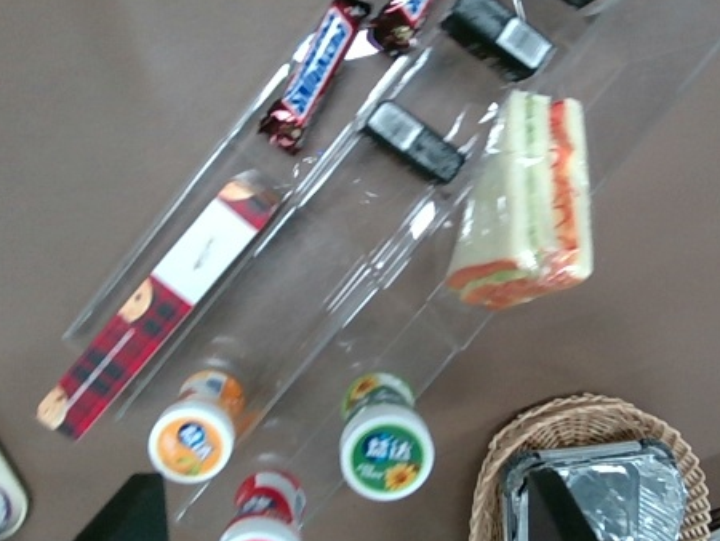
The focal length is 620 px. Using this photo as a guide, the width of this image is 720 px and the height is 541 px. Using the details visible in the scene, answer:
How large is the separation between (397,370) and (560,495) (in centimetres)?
47.7

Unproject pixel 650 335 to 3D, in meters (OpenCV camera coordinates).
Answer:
(0.290, 0.065, 0.600)

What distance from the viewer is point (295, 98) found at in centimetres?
50.2

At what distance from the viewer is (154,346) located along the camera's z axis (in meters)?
0.472

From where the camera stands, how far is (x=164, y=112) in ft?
1.799

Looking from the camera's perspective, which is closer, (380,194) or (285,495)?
(285,495)

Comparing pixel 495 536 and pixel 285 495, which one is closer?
pixel 285 495

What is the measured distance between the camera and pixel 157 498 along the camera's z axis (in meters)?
0.137

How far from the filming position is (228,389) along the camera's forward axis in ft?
1.584

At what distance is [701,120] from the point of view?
565 mm

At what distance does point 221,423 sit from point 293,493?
0.072 meters

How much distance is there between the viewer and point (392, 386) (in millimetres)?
423

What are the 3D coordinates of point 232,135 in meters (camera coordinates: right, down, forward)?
(-0.112, -0.120, 0.551)

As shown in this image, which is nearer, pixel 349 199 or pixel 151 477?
pixel 151 477

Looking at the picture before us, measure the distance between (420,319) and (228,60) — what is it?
29.1cm

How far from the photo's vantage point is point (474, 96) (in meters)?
0.552

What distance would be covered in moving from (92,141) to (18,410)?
0.859 feet

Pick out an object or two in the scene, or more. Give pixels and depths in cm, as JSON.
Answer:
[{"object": "sandwich", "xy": [528, 200], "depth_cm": 34.4}]
